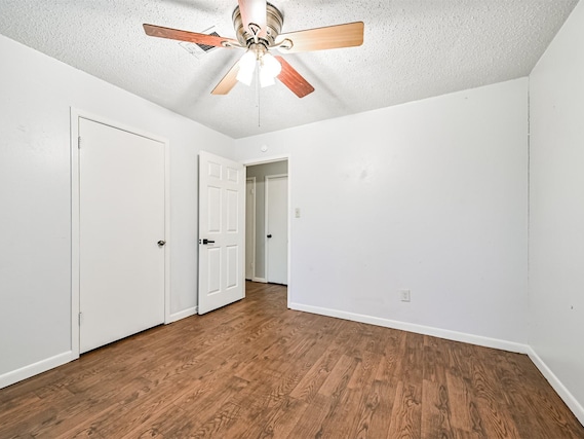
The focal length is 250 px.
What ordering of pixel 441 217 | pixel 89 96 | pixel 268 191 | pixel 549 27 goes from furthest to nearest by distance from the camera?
pixel 268 191 > pixel 441 217 > pixel 89 96 > pixel 549 27

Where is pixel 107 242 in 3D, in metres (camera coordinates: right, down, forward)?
(-1.65, 0.20, 2.14)

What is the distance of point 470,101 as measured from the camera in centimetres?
240

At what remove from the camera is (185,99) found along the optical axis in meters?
2.46

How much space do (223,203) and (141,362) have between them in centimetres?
194

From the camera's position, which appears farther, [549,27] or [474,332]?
[474,332]

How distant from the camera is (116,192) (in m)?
2.20

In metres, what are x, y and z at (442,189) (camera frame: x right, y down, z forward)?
(1.46, -0.29, 2.50)

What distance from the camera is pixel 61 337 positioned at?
1.85m

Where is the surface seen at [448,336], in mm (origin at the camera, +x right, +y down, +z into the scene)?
(1473, 1110, 2440)

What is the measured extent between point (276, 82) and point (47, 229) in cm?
218

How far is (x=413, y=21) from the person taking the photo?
5.12 ft

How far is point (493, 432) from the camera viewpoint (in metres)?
1.36

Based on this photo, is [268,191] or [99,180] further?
[268,191]

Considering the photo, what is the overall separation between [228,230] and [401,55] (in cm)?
262

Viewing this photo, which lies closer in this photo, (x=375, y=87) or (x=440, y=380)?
(x=440, y=380)

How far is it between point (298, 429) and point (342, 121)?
2.84m

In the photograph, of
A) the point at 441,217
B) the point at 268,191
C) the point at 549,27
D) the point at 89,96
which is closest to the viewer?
the point at 549,27

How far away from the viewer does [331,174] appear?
302 centimetres

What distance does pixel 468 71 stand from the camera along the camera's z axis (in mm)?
2117

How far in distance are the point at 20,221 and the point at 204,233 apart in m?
1.59

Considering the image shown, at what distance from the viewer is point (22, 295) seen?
65.6 inches

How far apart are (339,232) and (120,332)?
242 cm
